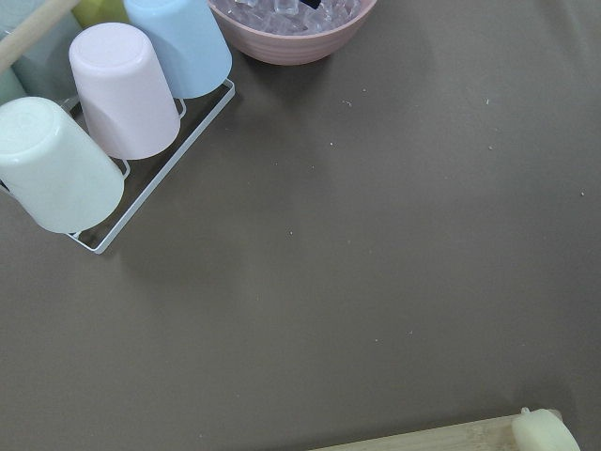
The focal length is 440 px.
1. Let me check the distance from the surface at (x=41, y=21) to the surface at (x=144, y=366). Reply in plain English.
Just about 11.3 in.
2. What distance separates the surface at (x=144, y=366) from the camera? Reply in plain English.
15.7 in from the camera.
3. Taking 43 in as the threshold, is the surface at (x=291, y=194) beyond it from the camera?
no
4. What's the depth of the surface at (x=534, y=199) in this frame? Reply in plain English.
18.8 in or so.
5. i need the depth for the surface at (x=41, y=21)
Reply in plain English.
Somewhere near 11.6 in.
6. What's the camera's distance to the surface at (x=594, y=407)? Reply in plain English.
Around 16.6 in.
7. distance the surface at (x=594, y=407) and the surface at (x=534, y=199)
Reply in plain English.
Looks like 8.5 in.
